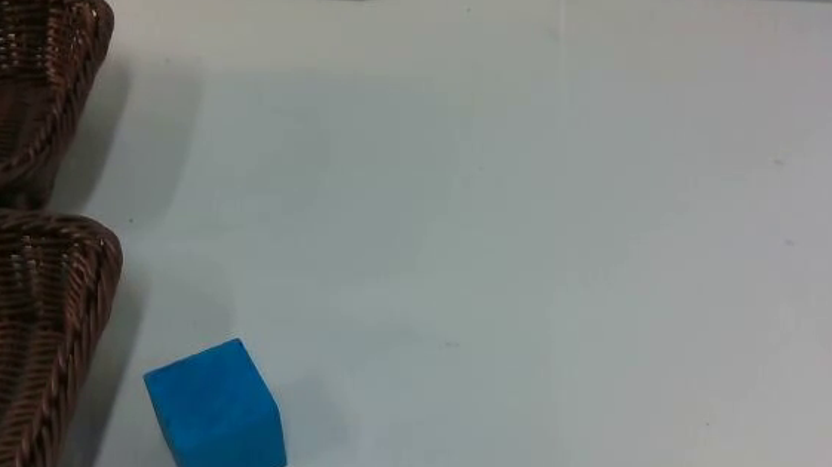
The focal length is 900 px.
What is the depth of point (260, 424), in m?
0.410
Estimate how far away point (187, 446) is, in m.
0.399
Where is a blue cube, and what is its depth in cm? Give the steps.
Position in the image: (214, 406)
Opposite edges: (166, 441), (271, 396)
Span in the image = √((271 - 166)² + (441 - 396)²) = 114 px
True span ≈ 5.1 cm
Depth = focal length · true span / span in the image = 900 · 5.1 / 114 = 40.3 cm
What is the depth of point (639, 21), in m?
0.697
